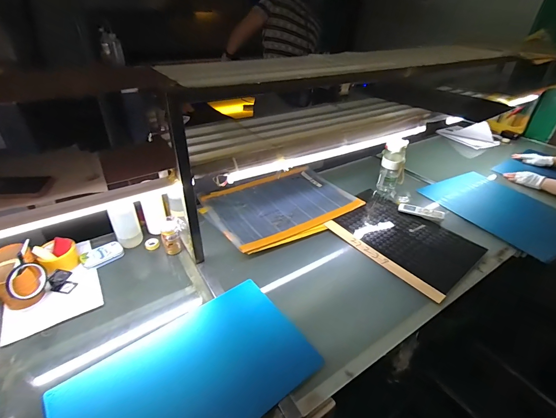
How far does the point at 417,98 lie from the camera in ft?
5.458

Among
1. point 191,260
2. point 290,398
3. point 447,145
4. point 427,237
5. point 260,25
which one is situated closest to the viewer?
point 290,398

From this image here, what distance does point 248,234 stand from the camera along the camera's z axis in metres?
1.046

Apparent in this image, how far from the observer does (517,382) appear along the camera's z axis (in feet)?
4.084

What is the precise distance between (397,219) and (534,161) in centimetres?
116.0

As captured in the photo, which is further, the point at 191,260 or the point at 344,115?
the point at 344,115

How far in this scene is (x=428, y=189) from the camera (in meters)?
1.428

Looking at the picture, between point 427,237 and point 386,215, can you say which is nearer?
point 427,237

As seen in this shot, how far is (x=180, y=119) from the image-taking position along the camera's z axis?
70.6cm

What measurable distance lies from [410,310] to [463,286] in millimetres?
209

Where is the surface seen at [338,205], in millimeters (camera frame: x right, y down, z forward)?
(246, -13, 1222)

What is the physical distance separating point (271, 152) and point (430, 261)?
63.3 cm

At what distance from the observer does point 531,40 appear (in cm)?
189.5

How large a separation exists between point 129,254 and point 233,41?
1470mm

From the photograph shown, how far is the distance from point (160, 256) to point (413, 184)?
1.172m

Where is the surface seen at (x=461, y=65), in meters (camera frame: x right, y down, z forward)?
(1.247, -0.973, 2.031)

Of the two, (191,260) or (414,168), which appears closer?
(191,260)

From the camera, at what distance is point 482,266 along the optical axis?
0.963 m

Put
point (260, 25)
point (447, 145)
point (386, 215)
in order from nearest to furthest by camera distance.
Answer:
point (386, 215), point (260, 25), point (447, 145)

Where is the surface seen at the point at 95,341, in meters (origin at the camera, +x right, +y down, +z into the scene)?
(-0.477, 0.346, 0.781)

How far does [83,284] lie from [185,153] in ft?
1.741

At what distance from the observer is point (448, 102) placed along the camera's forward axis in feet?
5.278

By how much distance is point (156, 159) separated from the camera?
0.986m
